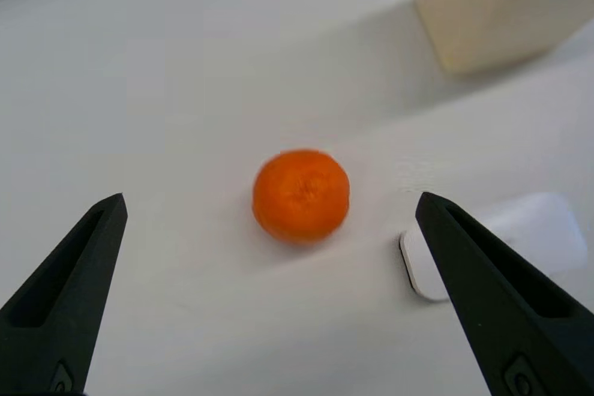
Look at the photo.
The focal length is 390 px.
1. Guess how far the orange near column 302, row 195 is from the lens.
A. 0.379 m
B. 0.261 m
B. 0.261 m
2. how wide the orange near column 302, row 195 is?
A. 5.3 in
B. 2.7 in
B. 2.7 in
